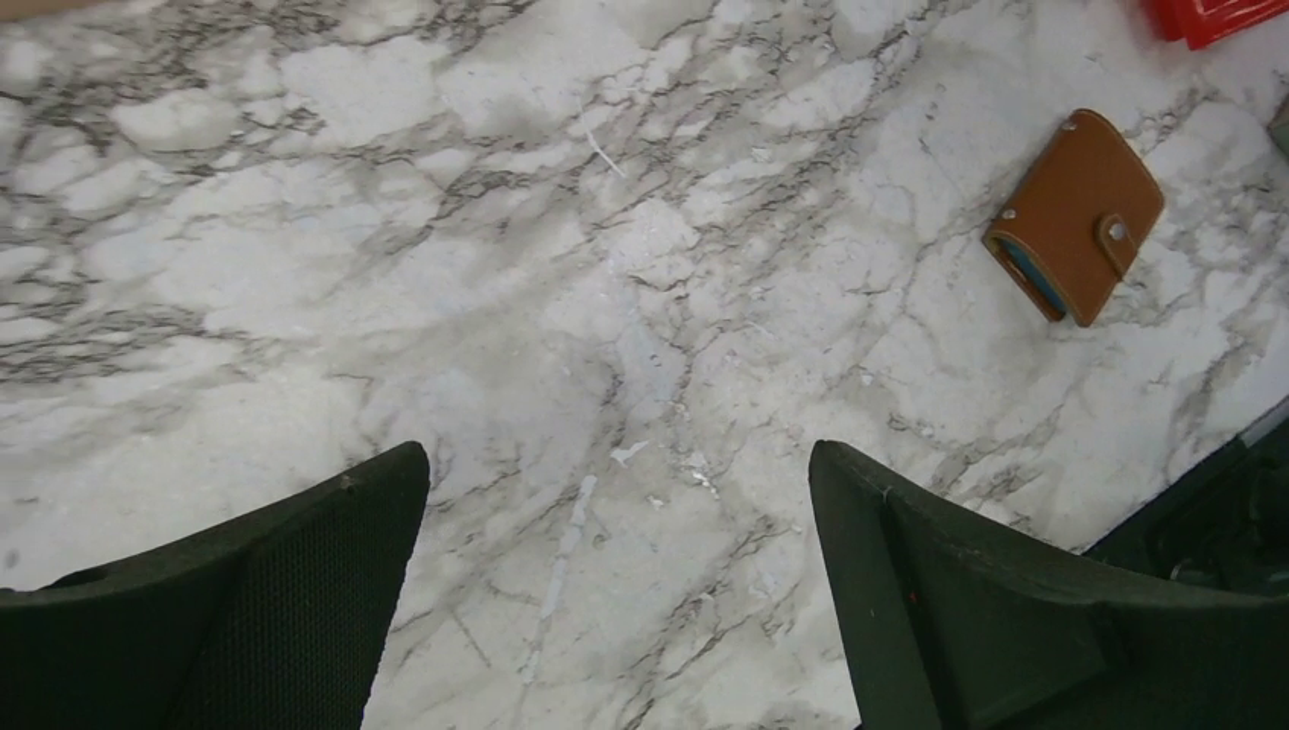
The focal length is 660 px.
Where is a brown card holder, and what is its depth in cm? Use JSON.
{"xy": [1072, 227], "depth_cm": 35.8}
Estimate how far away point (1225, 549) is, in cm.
40.3
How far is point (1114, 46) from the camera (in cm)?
40.2
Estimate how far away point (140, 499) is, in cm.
23.4
